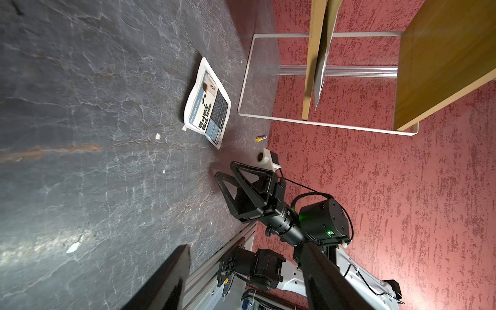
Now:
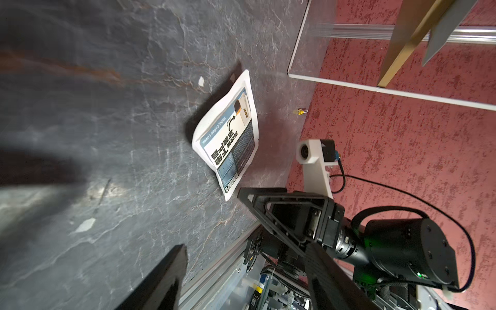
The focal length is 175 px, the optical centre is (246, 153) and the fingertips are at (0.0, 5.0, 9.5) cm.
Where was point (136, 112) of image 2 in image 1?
[109, 166]
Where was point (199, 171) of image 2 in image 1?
[161, 201]
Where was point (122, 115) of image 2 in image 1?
[99, 169]
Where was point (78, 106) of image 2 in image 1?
[72, 169]
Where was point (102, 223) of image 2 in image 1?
[84, 246]
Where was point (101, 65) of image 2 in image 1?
[87, 142]
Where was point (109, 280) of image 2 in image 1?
[88, 293]
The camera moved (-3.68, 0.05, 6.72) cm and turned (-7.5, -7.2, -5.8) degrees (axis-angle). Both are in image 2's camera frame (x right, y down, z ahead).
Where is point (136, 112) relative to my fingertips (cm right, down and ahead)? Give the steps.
Same point in image 1: (109, 166)
Lens distortion: small, but non-square pixels can throw off triangulation
Depth by eye ~ 10.3 cm
Right of the camera = (x - centre x) * depth / focal length = (136 - 246) * 10.3 / 175 = -6.5 cm
Down from the camera = (y - centre y) * depth / focal length = (112 - 153) * 10.3 / 175 = -2.4 cm
From the fingertips = (right, down, depth) - fingertips = (-6.5, -2.4, 10.3) - (0.0, 5.0, 9.5) = (-6.5, -7.4, 0.8) cm
Is that point where the fingertips would close? no
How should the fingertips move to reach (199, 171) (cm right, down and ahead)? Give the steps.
Same point in image 1: (161, 201)
Lens distortion: small
Without the rotation = (161, 201) rotated by (7.5, 7.2, 5.8) degrees = (185, 168)
Shift in x = 185 - 199 = -14 px
Pixels from centre = 185 - 246 = -61 px
Depth = (focal length * move right - pixels from centre * move ahead) / shift = (175 * (-3.68) - (-61) * 6.72) / (-14) = (-644 - (-409.92)) / (-14) = -234.08 / (-14) = 16.7 cm
Right of the camera = (x - centre x) * depth / focal length = (199 - 246) * 16.7 / 175 = -4.5 cm
Down from the camera = (y - centre y) * depth / focal length = (171 - 153) * 16.7 / 175 = 1.7 cm
From the fingertips = (right, down, depth) - fingertips = (-4.5, 1.7, 16.7) - (0.0, 5.0, 9.5) = (-4.5, -3.3, 7.2) cm
Is that point where the fingertips would close? no
